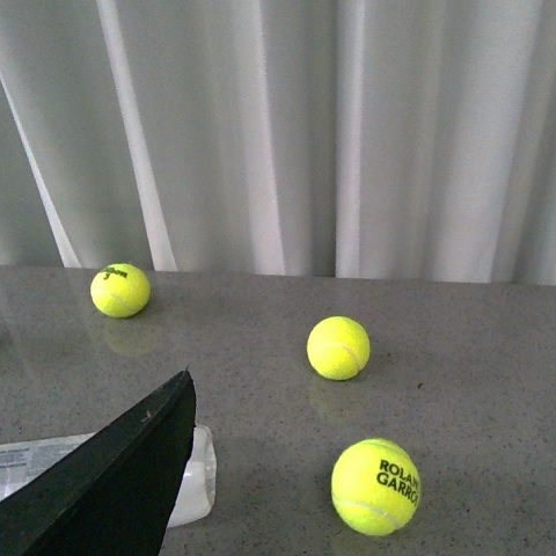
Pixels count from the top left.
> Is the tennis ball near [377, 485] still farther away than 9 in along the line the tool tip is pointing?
No
